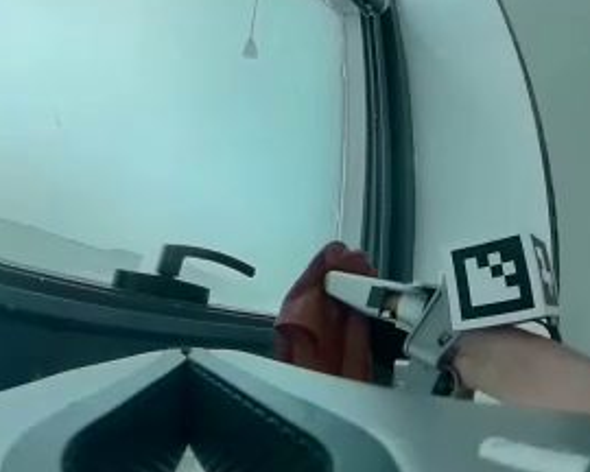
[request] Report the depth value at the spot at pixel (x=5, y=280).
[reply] Looks like 189 mm.
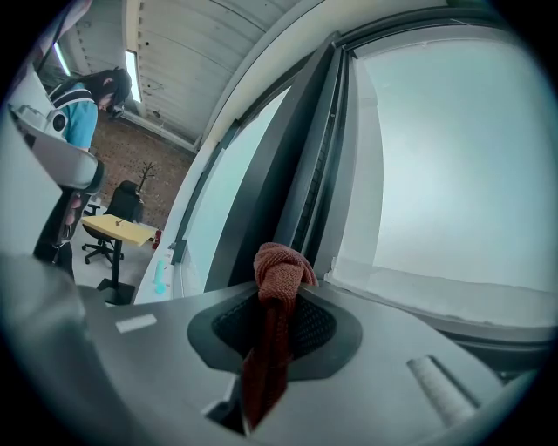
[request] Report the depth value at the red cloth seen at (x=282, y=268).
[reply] Looks like 90 mm.
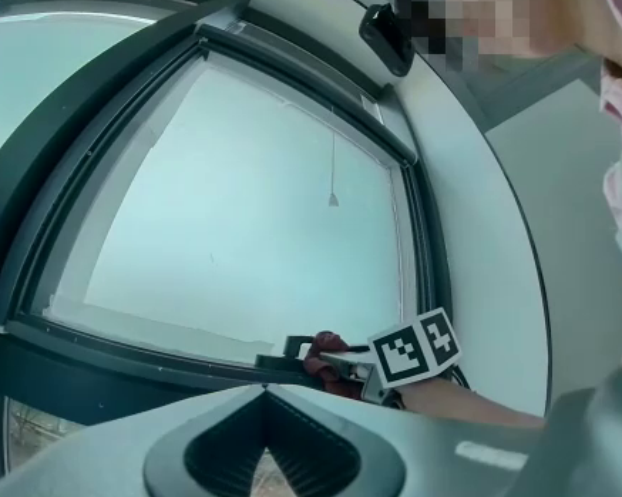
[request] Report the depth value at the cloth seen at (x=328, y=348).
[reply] Looks like 330 mm.
